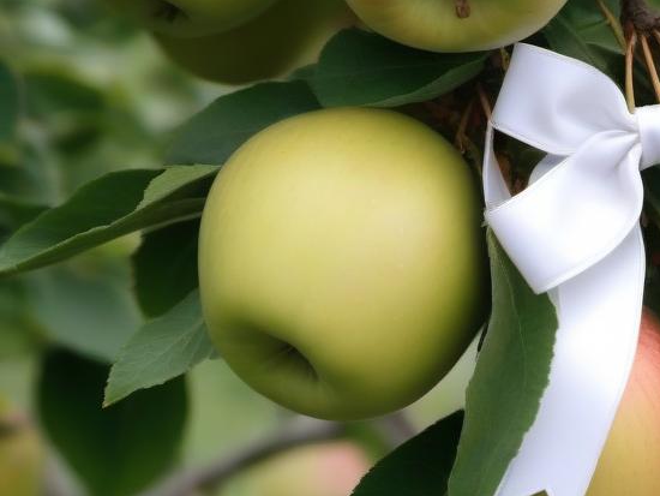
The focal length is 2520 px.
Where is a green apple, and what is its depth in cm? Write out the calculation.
Location: (345, 263)
Edge pixels: (322, 418), (364, 108)
Size in the image = sqrt((364 - 322)^2 + (418 - 108)^2) = 313 px
Actual size ≈ 7.7 cm
Depth = focal length * actual size / size in the image = 2520 * 7.7 / 313 = 62.0 cm
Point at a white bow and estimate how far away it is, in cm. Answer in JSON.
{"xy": [609, 249], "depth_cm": 62.3}
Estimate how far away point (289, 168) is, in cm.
61.8
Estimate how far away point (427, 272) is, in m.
0.617
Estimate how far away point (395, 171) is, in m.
0.625
